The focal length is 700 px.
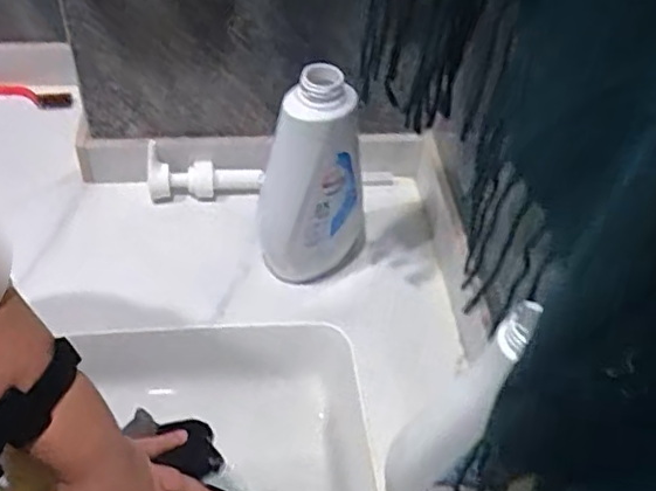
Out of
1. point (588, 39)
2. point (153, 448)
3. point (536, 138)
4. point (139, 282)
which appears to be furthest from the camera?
point (139, 282)

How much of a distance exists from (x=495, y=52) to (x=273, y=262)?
0.847ft

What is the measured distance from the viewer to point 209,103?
0.653 meters

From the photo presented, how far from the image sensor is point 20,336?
17.57 inches

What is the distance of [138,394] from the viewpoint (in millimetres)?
606

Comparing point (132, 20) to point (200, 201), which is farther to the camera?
point (200, 201)

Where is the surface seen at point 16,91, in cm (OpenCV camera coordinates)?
(-33.8, -16.7, 75.5)

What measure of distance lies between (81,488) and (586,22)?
1.427 feet

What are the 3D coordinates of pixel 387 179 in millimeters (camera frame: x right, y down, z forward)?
(61, -68, 732)

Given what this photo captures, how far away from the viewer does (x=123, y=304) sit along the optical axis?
0.605m

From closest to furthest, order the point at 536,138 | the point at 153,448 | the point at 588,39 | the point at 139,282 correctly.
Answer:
the point at 536,138, the point at 588,39, the point at 153,448, the point at 139,282

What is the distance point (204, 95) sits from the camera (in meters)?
0.645

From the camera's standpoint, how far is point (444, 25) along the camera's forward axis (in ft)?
1.699

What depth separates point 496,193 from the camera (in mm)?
413

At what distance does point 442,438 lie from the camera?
0.580 m

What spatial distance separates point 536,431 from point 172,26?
17.40 inches

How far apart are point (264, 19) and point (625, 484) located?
0.453m

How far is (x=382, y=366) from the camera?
613mm

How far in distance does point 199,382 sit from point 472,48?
1.173 ft

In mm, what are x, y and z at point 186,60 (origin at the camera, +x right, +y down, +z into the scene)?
(-125, -163, 618)

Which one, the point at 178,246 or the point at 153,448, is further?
the point at 178,246

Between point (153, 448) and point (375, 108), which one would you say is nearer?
point (153, 448)

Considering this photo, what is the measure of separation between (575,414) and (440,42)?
335 millimetres
